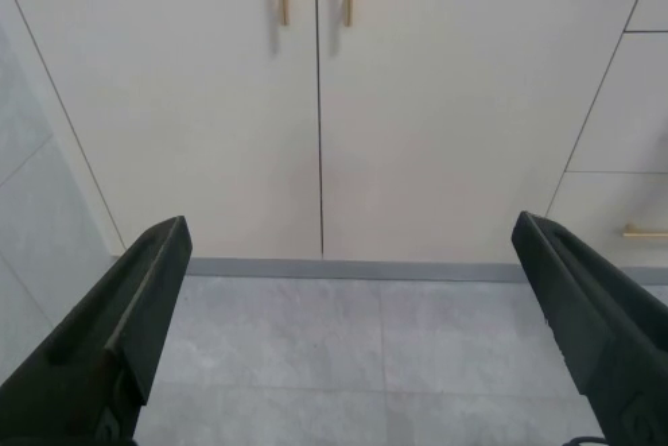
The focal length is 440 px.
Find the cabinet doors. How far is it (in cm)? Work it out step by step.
Pixel: (432, 121)
Edges: (322, 131), (579, 131)
Apparent size = 579 - 322 = 257 px
Physical size ≈ 41.8 cm
Distance = focal length · physical size / apparent size = 440 · 41.8 / 257 = 71.6 cm
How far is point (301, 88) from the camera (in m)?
0.677
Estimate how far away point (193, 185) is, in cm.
80.8
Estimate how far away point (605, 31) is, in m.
0.604
